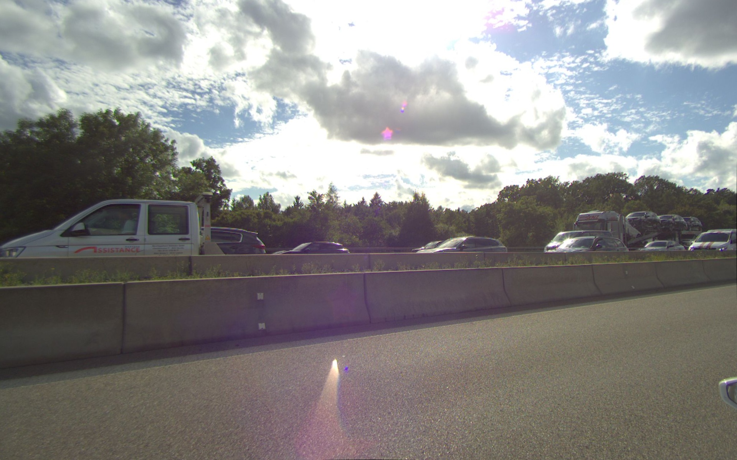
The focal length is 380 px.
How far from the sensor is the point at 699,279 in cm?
1322

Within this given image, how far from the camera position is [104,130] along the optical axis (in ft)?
90.8

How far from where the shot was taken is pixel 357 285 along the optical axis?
650 cm

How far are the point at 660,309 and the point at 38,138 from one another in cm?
3912

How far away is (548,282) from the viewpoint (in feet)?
30.1

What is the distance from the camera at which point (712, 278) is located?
44.3ft

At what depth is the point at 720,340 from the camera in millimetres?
5524

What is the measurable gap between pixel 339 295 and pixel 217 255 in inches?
88.0

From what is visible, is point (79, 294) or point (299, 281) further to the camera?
point (299, 281)

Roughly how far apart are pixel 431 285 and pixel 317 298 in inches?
93.6

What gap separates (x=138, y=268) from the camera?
234 inches

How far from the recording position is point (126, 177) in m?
32.0

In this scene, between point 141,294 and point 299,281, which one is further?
point 299,281

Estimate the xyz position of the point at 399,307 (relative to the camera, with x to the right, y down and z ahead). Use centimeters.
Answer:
(49, 128, 672)

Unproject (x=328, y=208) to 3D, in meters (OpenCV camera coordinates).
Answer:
(-4.00, -2.21, 35.23)

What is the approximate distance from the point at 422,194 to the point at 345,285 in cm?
4026

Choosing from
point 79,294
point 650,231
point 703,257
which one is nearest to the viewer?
point 79,294

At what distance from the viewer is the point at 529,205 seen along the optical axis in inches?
2182

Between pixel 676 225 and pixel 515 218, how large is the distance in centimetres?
2095

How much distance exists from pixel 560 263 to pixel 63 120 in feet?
127

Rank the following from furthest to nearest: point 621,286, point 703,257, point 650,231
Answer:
point 650,231, point 703,257, point 621,286

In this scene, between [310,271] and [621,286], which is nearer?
[310,271]

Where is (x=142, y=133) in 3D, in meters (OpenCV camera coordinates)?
(-18.40, -7.68, 30.37)
